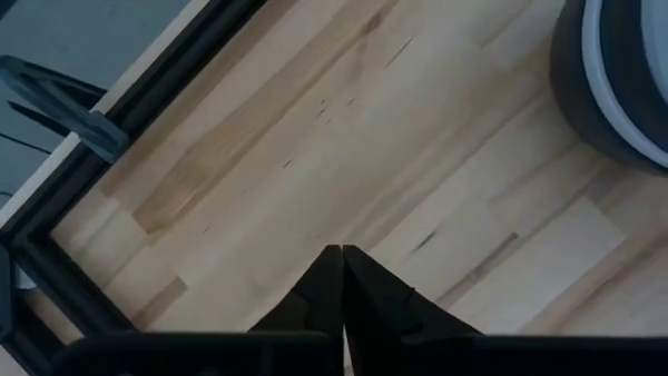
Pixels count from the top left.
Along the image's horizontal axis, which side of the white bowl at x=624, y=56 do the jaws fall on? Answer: Left
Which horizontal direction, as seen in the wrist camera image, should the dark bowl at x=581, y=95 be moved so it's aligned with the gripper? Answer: Left
